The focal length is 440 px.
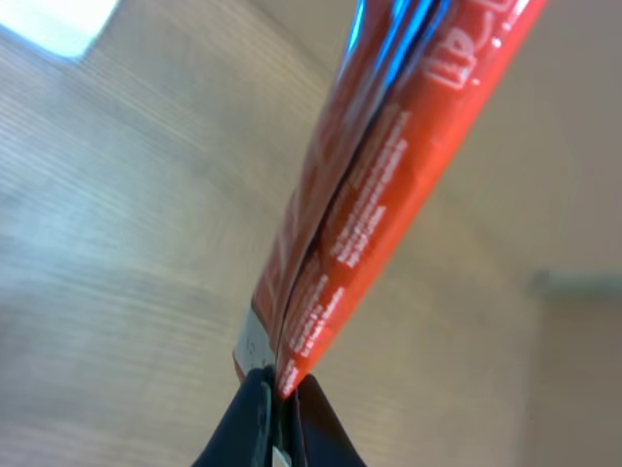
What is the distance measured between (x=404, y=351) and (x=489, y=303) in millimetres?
177

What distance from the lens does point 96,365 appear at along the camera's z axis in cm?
29.1

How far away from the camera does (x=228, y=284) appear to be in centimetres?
35.6

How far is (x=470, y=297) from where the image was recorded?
56.8 cm

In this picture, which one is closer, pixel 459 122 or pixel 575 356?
pixel 459 122

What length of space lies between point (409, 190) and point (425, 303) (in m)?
0.468

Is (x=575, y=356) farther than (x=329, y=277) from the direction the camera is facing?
Yes

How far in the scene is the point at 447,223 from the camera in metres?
0.544

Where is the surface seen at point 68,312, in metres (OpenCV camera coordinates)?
(-0.162, 0.053, 0.281)

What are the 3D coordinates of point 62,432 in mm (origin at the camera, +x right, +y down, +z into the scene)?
(-163, 131, 276)

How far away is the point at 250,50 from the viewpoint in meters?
0.379

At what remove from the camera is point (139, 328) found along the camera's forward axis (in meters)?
0.310

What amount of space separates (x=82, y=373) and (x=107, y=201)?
11.8 centimetres

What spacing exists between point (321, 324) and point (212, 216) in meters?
0.285

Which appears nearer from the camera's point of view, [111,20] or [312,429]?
[312,429]

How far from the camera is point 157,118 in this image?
32.5 cm

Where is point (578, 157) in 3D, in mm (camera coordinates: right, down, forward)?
(282, -81, 477)

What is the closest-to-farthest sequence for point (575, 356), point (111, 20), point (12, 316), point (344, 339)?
point (12, 316), point (111, 20), point (344, 339), point (575, 356)

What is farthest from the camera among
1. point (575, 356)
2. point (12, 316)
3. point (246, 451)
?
point (575, 356)

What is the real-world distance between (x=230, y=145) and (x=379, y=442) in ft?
1.098

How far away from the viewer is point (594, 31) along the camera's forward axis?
34.4 centimetres

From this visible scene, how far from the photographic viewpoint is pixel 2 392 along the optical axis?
25.6cm

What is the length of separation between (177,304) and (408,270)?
0.881ft
